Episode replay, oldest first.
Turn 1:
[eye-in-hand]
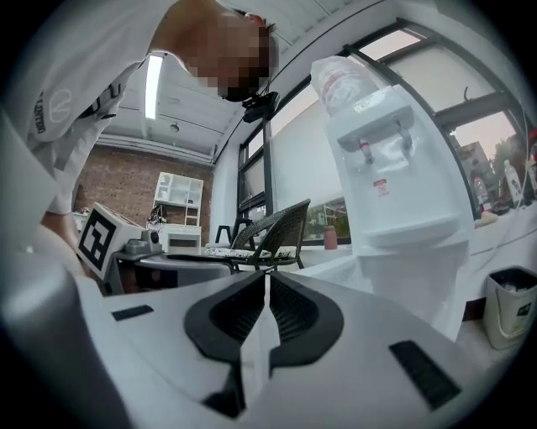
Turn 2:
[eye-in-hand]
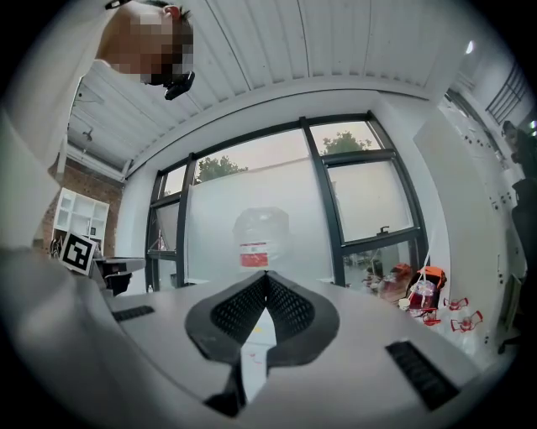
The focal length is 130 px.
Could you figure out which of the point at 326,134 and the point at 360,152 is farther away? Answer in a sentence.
Between the point at 326,134 and the point at 360,152, the one lying at greater depth is the point at 326,134.
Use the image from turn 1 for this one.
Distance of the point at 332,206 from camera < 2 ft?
No
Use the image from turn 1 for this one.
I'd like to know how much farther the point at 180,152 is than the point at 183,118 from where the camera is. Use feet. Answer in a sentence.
The point at 180,152 is farther from the camera than the point at 183,118 by 1.7 ft.
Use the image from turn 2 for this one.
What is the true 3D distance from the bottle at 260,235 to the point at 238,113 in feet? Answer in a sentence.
Measured in 3D, the distance from the bottle at 260,235 to the point at 238,113 is 5.0 ft.
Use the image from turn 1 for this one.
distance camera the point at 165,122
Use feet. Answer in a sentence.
The scene depth at the point at 165,122 is 6.3 ft.
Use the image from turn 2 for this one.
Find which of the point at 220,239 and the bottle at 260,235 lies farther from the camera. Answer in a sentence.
Measured from the camera, the farther of the point at 220,239 and the bottle at 260,235 is the point at 220,239.
